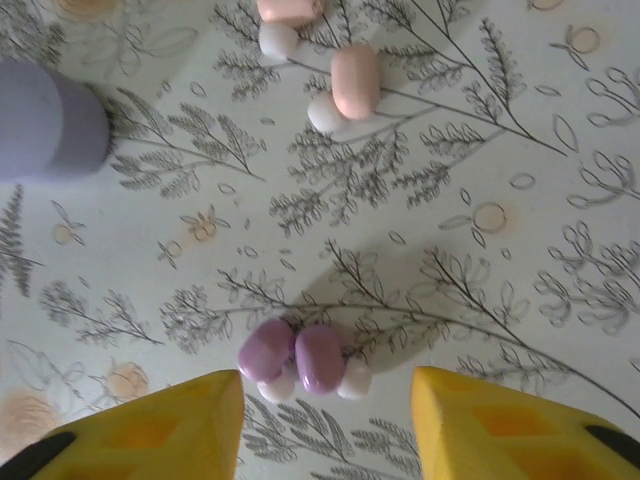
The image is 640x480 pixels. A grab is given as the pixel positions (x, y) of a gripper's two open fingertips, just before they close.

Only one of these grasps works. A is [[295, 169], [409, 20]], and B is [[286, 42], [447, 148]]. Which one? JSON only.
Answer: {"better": "A", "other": "blocked"}

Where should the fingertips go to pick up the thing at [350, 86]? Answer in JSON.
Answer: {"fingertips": [[282, 136], [413, 45]]}

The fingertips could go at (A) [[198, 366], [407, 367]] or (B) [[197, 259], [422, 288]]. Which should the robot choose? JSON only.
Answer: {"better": "A", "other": "misses"}

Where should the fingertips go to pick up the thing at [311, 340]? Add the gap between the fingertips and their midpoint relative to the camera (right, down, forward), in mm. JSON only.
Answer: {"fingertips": [[193, 335], [414, 373]], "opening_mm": 77, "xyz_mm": [-9, 38, 130]}

